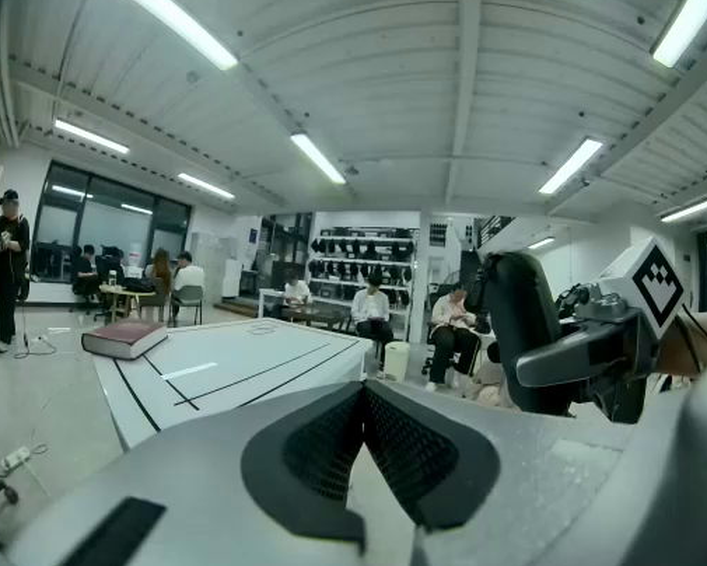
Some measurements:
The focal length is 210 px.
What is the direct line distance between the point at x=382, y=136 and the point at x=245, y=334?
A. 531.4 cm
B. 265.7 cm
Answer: B. 265.7 cm
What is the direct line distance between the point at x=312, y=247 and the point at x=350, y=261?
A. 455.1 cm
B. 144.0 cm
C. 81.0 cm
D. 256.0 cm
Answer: C. 81.0 cm
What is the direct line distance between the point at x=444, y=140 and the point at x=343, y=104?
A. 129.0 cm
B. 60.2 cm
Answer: A. 129.0 cm
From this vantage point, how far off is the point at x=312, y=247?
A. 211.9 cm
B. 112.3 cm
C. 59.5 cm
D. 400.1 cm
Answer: D. 400.1 cm
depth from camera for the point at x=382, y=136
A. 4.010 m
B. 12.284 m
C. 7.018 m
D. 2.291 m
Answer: D. 2.291 m
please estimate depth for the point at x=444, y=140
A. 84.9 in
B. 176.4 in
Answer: A. 84.9 in
